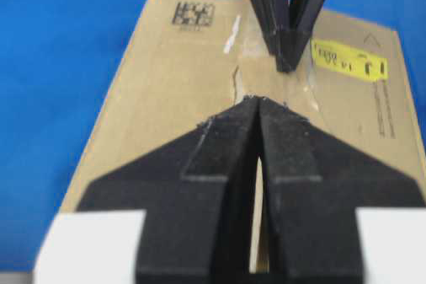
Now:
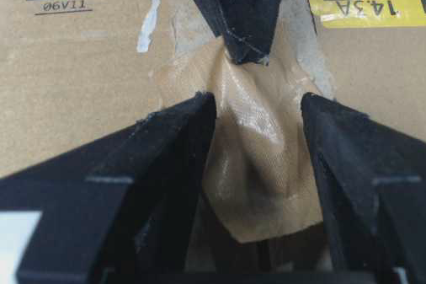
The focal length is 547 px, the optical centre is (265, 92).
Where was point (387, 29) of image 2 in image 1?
[346, 76]
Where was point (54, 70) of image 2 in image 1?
[181, 52]
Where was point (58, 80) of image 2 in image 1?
[183, 57]
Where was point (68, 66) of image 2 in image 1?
[189, 52]
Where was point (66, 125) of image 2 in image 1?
[185, 75]
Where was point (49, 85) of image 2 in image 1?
[178, 58]
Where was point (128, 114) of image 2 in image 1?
[215, 77]
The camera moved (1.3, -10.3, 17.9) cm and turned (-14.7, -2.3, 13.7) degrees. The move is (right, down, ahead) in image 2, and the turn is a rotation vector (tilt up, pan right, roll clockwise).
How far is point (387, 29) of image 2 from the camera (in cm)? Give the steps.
In image 1: (346, 76)
Lens distortion: small
With the camera's turn undone = (346, 76) rotated by (14.7, 2.3, -13.7) degrees = (349, -91)
Shift in y = -91 - 29 = -120 px
Pixels from centre = -91 - 92 = -183 px
Depth = (focal length · move down - pixels from centre · move ahead) / shift = (547 · (-10.3) - (-183) · 17.9) / (-120) = (-5634.1 - (-3275.7)) / (-120) = -2358.4 / (-120) = 19.7 cm
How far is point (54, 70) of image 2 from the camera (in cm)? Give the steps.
In image 1: (181, 52)
Lens distortion: small
With the camera's turn undone = (181, 52) rotated by (14.7, 2.3, -13.7) degrees = (175, -73)
Shift in y = -73 - 70 = -143 px
Pixels from centre = -73 - 92 = -165 px
Depth = (focal length · move down - pixels from centre · move ahead) / shift = (547 · (-10.3) - (-165) · 17.9) / (-143) = (-5634.1 - (-2953.5)) / (-143) = -2680.6 / (-143) = 18.7 cm
